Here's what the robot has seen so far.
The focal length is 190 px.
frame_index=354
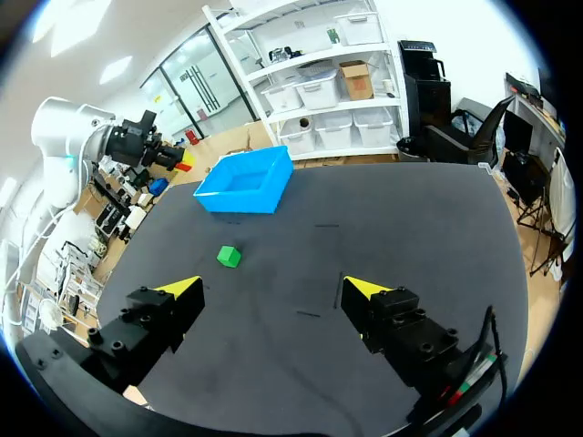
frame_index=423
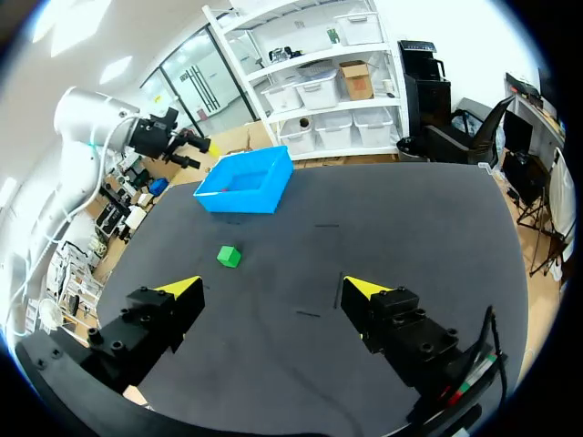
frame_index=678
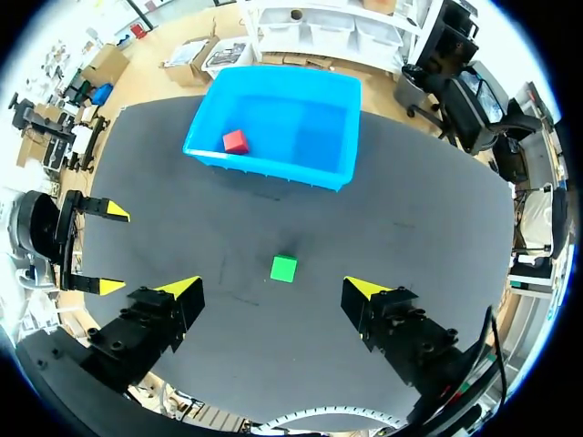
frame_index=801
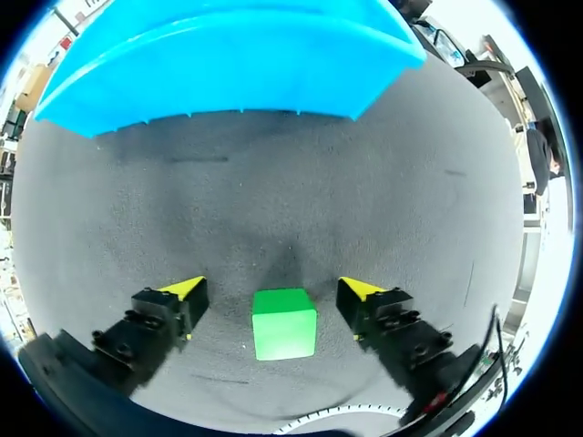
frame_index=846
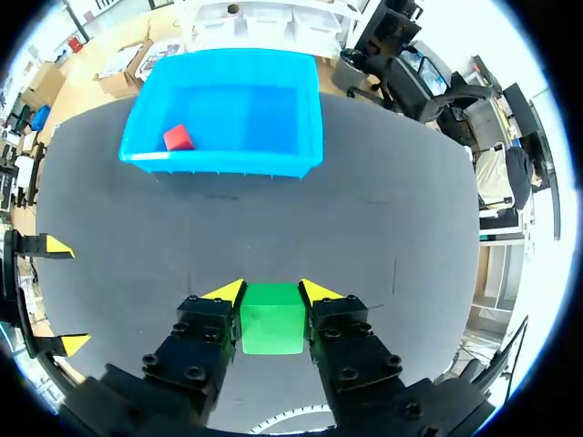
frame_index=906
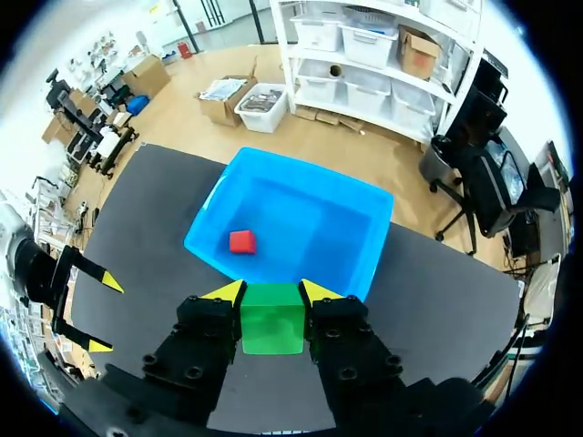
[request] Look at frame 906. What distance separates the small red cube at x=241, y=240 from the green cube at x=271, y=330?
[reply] 17.7 cm
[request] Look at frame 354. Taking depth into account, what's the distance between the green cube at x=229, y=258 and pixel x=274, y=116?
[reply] 137.5 cm
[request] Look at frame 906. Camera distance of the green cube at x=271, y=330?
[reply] 8.7 cm
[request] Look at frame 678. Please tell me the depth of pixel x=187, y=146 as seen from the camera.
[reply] 23.5 cm
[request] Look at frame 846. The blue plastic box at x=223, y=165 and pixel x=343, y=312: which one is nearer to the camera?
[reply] pixel x=343, y=312
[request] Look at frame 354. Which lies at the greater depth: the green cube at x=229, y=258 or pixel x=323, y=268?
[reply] the green cube at x=229, y=258
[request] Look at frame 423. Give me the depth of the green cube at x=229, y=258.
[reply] 34.0 cm
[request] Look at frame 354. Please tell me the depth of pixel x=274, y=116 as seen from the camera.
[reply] 141.7 cm
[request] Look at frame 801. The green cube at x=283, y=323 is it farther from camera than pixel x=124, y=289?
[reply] no
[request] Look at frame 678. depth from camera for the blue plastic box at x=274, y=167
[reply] 21.3 cm
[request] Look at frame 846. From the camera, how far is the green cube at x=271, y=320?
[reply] 8.7 cm
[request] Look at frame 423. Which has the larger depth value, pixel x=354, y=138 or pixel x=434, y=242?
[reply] pixel x=354, y=138
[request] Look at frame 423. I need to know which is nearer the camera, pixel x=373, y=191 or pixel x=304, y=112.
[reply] pixel x=373, y=191
